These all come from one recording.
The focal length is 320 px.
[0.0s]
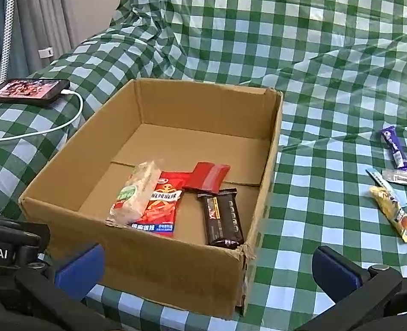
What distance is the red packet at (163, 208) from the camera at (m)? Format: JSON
{"result_m": 0.44}
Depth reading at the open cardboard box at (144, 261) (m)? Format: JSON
{"result_m": 0.32}
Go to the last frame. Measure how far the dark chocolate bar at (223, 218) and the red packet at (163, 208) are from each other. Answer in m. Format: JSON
{"result_m": 0.09}
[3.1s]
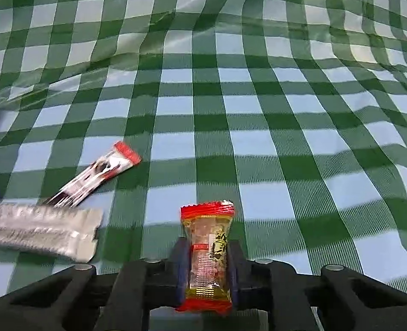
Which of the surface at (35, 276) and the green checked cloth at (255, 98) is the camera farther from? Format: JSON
{"result": "green checked cloth at (255, 98)"}
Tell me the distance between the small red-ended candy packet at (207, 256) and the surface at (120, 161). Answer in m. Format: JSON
{"result_m": 0.12}
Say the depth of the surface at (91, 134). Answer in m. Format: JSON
{"result_m": 0.25}
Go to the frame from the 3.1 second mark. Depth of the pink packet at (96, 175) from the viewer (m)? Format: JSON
{"result_m": 0.21}
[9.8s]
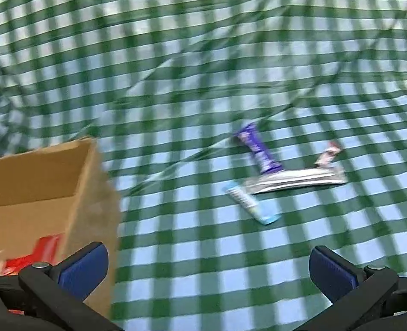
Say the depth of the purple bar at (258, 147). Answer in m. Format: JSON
{"result_m": 0.52}
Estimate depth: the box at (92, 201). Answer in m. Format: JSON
{"result_m": 0.39}
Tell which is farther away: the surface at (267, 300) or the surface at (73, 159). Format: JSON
{"result": "surface at (73, 159)"}
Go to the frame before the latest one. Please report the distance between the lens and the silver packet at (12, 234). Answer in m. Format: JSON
{"result_m": 0.17}
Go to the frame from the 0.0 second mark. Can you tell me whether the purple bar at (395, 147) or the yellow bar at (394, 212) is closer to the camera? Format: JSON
{"result": "yellow bar"}
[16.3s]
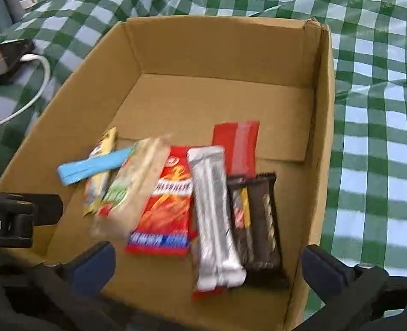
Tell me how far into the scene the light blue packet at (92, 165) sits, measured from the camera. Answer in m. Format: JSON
{"result_m": 0.34}
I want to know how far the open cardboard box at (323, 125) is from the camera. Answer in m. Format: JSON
{"result_m": 0.25}
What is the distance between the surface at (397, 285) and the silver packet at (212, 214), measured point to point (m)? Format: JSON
{"result_m": 0.22}
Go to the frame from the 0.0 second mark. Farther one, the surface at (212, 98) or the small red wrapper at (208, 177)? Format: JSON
{"result": "surface at (212, 98)"}
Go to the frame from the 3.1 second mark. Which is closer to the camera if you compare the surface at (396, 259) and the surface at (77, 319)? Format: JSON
{"result": "surface at (77, 319)"}
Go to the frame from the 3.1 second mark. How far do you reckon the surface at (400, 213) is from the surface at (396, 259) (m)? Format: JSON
{"result_m": 0.04}
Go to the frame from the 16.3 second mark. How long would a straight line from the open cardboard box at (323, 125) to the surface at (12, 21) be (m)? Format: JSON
{"result_m": 0.87}
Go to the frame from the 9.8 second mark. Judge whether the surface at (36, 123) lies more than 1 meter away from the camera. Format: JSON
{"result": false}
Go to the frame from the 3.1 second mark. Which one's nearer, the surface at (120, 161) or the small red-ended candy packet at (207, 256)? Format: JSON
{"result": "small red-ended candy packet at (207, 256)"}
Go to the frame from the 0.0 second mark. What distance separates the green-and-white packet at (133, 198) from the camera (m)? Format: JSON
{"result_m": 0.42}
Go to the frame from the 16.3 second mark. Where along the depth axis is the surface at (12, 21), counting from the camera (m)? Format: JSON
{"result_m": 0.72}
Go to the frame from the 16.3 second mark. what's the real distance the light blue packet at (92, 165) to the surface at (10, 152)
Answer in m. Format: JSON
{"result_m": 0.10}
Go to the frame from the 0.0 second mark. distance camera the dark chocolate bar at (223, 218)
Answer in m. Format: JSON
{"result_m": 0.41}
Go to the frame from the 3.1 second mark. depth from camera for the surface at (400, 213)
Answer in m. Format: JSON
{"result_m": 0.18}
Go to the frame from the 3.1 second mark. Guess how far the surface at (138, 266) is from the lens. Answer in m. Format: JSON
{"result_m": 0.09}
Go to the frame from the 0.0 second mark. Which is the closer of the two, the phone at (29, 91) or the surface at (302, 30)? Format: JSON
{"result": "phone at (29, 91)"}
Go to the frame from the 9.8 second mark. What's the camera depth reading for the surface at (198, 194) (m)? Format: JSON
{"result_m": 0.51}
